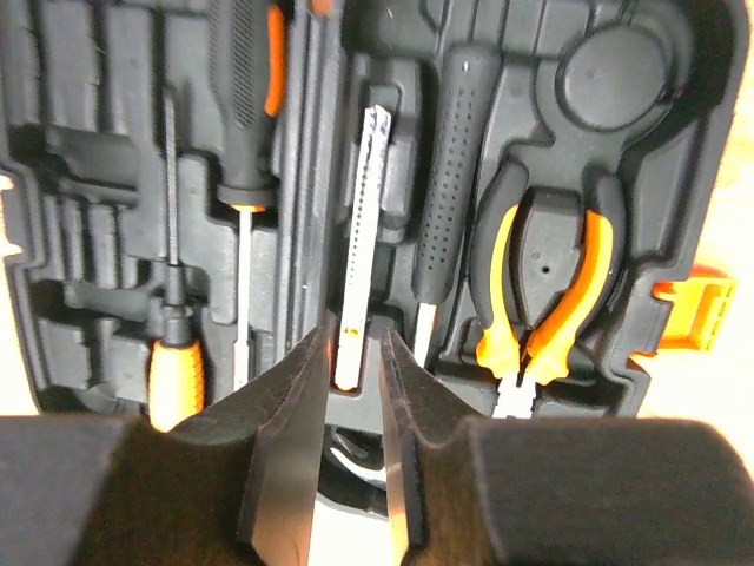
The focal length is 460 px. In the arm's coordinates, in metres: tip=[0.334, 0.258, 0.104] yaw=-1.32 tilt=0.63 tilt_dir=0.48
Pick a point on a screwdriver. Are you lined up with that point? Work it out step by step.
Screwdriver: at (473, 64)
Where the gripper would land, going straight down: (386, 280)
Error right in the picture ≈ 0.036 m
Error up in the picture ≈ 0.092 m
Picture right, in the arm's axes = (cos(yaw), sin(yaw)) = (cos(-1.32), sin(-1.32)) = (0.248, -0.969)
Picture up, in the arm's axes = (-sin(yaw), cos(yaw)) = (0.969, 0.248)
Move = error right * picture right + error up * picture up = 0.036 * (0.248, -0.969) + 0.092 * (0.969, 0.248) = (0.098, -0.012) m
Goal = tip + move = (0.334, 0.258) + (0.098, -0.012) = (0.432, 0.246) m
Length of the move = sqrt(0.098^2 + (-0.012)^2) = 0.099 m
Lined up (within 0.02 m)? 0.099 >= 0.02, so no
